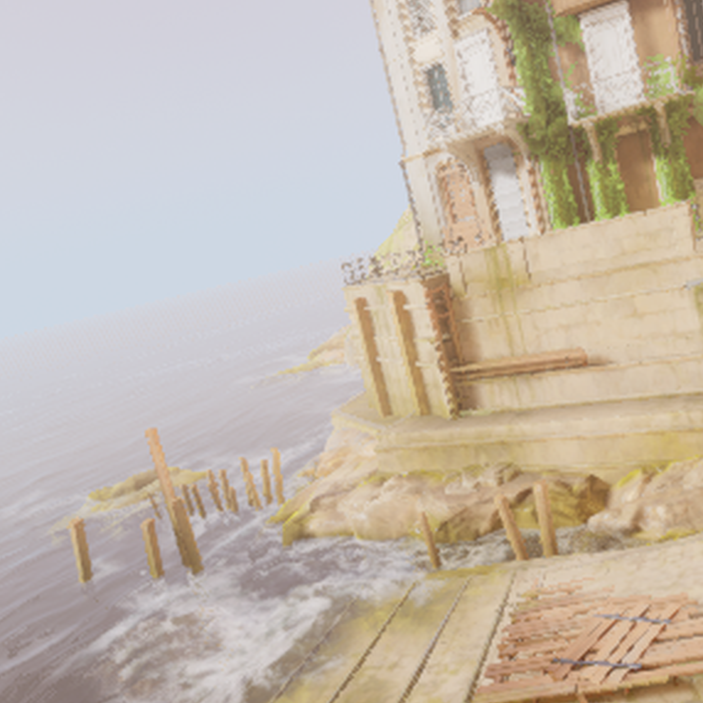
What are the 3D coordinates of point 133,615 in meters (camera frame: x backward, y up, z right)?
(-27.45, -9.19, -7.50)

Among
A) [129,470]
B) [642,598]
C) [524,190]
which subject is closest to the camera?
[642,598]

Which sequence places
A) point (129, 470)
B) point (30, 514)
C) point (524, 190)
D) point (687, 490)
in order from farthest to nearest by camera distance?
point (129, 470) > point (30, 514) > point (524, 190) > point (687, 490)

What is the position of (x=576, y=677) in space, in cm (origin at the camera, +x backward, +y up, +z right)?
(-1476, -620, 431)

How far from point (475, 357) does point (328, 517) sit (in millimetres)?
7660

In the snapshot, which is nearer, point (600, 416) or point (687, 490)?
point (687, 490)

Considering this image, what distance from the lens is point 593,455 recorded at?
23779 millimetres

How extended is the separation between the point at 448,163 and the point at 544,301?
9226 millimetres

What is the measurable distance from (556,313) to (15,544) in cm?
3017

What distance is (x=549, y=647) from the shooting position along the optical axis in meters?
16.2

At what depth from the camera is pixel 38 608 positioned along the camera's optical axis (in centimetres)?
3053

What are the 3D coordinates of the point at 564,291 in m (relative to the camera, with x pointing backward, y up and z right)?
(-25.24, 1.94, 6.92)

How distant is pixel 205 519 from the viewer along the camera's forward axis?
1318 inches

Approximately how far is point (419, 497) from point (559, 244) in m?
9.36

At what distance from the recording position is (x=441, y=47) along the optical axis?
101ft

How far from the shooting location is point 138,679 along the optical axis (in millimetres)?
21713

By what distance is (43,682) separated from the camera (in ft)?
79.1

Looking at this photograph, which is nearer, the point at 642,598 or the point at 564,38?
the point at 642,598

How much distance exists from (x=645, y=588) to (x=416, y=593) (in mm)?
6482

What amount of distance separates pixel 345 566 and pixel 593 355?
35.3ft

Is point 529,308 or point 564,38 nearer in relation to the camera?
point 529,308

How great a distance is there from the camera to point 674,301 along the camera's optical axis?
23424mm

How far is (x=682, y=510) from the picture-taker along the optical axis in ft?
67.8
